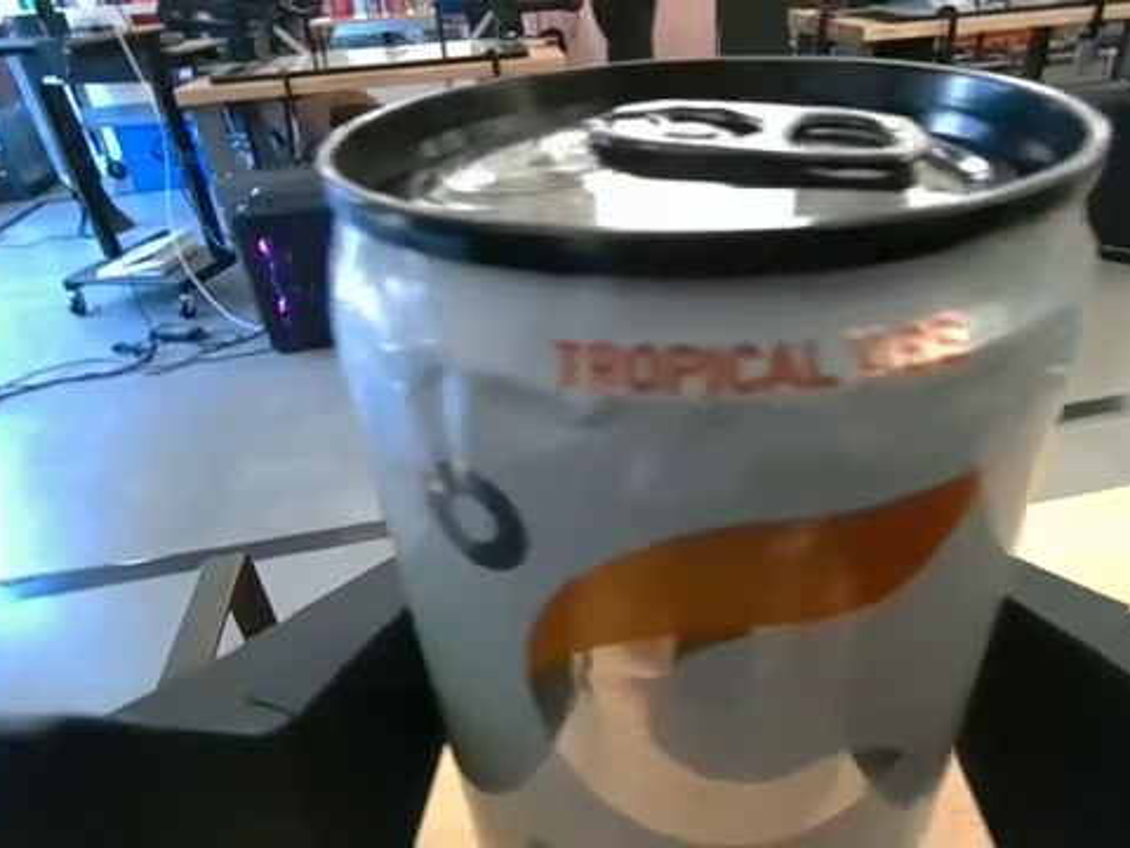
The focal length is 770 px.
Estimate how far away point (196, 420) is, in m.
2.32
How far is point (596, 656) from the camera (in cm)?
6.3
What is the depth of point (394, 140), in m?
0.07
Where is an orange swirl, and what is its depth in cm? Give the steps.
Pixel: (766, 578)
Opposite edges: (536, 625), (947, 535)
Span in the image = √((947 - 536)² + (625 - 535)²) = 421 px
True span ≈ 3.4 cm
Distance = focal length × true span / span in the image = 770 × 3.4 / 421 = 6.2 cm
